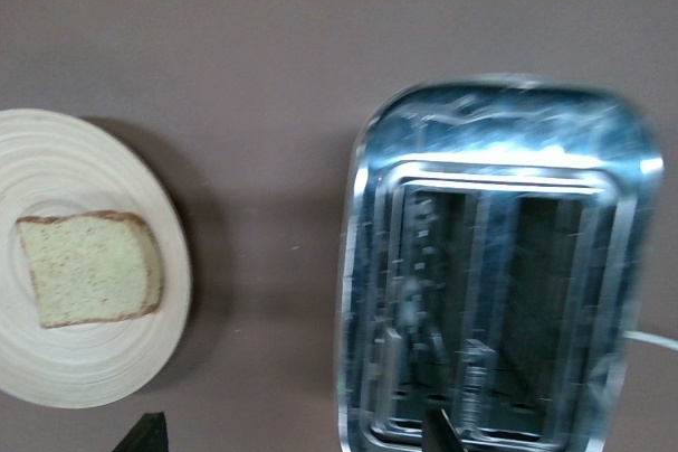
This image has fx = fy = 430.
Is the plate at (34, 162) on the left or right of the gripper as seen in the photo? left
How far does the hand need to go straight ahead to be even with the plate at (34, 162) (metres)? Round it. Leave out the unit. 0.28
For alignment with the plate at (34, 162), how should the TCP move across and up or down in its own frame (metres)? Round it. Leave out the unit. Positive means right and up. [-0.27, 0.12]
